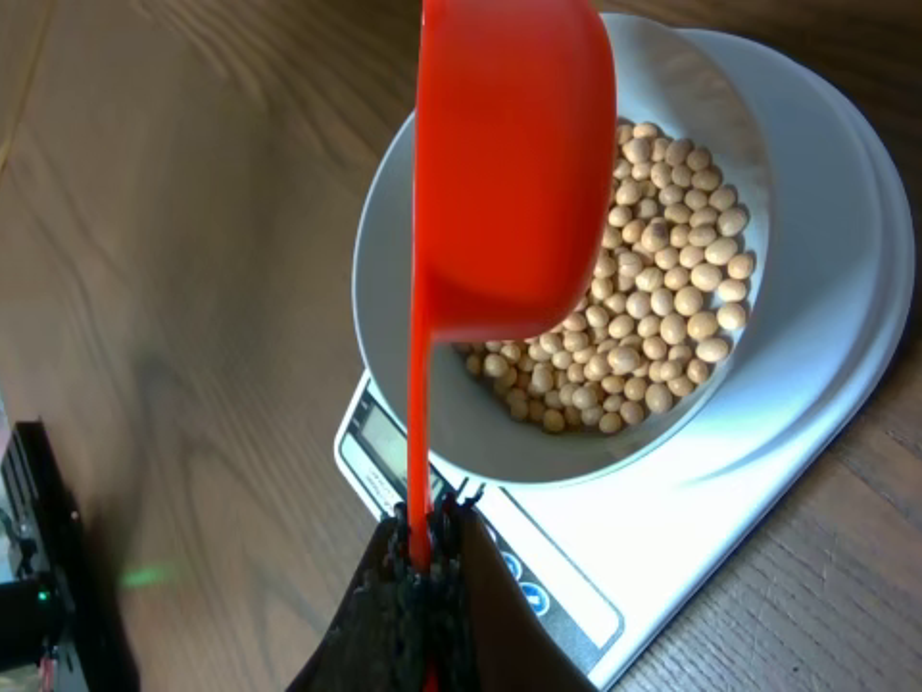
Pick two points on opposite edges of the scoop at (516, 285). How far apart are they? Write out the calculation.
Actual size ≈ 2.6 cm
Edges: (413, 283), (584, 287)
Apparent size = √((584 − 413)² + (287 − 283)²) = 171 px
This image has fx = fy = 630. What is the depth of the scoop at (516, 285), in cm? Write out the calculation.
Depth = focal length × actual size ÷ apparent size = 630 × 2.6 ÷ 171 = 9.6 cm
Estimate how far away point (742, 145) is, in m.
0.153
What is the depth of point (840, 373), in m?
0.156
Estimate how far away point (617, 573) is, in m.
0.198
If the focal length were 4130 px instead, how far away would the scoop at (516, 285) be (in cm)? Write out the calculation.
Depth = focal length × actual size ÷ apparent size = 4130 × 2.6 ÷ 171 = 62.8 cm
